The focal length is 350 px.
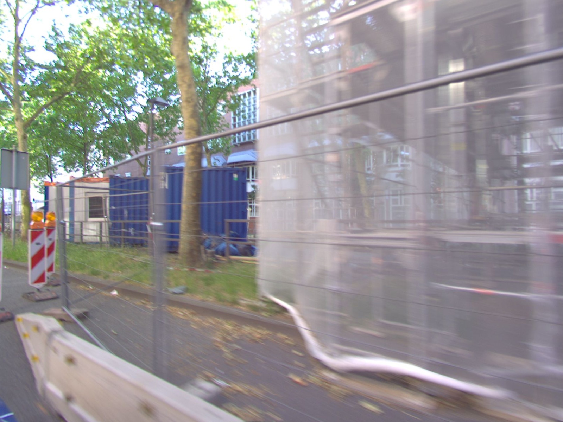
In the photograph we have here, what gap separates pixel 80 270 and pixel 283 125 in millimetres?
9194

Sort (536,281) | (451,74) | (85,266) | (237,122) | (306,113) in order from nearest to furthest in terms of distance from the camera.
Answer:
(451,74) < (306,113) < (237,122) < (536,281) < (85,266)

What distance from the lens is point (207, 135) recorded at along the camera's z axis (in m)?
1.92

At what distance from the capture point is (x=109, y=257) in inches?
401

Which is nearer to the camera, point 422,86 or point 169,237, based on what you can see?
point 422,86

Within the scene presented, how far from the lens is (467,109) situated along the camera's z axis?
2782 millimetres

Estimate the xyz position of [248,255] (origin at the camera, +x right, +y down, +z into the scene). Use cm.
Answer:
(-90, 115, 928)

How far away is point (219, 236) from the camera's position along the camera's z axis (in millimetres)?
10879

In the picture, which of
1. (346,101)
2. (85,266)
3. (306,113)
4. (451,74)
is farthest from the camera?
(85,266)

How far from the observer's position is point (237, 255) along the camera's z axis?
30.0ft

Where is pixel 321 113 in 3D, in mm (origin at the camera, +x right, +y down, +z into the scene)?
(161, -388, 1450)

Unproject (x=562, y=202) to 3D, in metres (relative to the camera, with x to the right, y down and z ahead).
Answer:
(1.89, -0.05, 2.52)

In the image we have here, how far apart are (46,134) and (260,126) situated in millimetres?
35786

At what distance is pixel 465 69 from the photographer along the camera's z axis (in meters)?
1.12

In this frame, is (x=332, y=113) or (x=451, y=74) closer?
(x=451, y=74)

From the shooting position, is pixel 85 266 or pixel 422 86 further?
pixel 85 266

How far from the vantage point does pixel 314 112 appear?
4.56 feet

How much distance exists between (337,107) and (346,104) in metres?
0.04

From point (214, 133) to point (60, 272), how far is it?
9.56m

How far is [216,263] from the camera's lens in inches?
351

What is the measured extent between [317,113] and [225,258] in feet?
22.9

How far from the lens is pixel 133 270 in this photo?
907 centimetres

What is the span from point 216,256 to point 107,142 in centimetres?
2805
